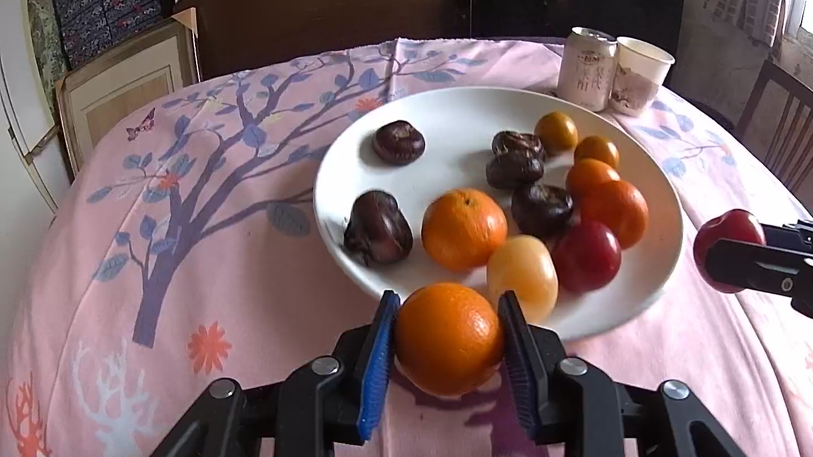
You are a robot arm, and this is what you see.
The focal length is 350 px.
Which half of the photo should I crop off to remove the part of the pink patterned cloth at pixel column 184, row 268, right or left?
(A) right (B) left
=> (B)
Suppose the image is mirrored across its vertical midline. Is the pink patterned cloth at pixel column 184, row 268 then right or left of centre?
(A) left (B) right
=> (B)
